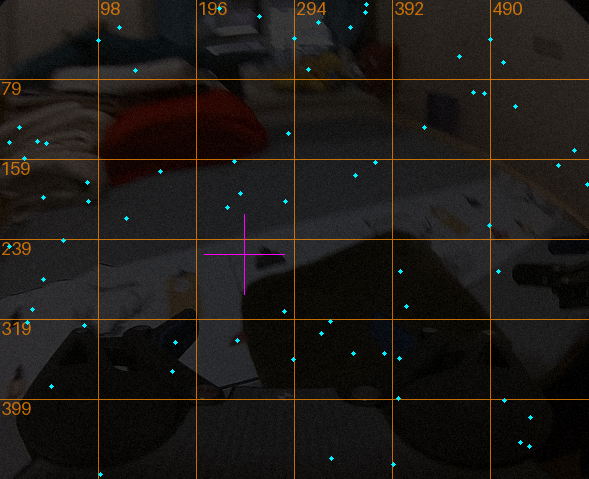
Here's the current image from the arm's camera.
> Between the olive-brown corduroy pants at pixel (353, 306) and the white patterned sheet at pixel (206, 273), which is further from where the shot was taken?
The white patterned sheet
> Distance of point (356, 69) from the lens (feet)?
4.9 ft
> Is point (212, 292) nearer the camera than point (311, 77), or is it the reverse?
Point (212, 292)
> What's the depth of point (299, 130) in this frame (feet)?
4.2 ft
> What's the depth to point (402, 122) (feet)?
4.5 ft
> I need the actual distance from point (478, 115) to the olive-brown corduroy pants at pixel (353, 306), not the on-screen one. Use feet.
5.2 ft
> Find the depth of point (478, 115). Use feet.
3.8 ft
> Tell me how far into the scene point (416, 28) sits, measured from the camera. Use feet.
4.0 ft
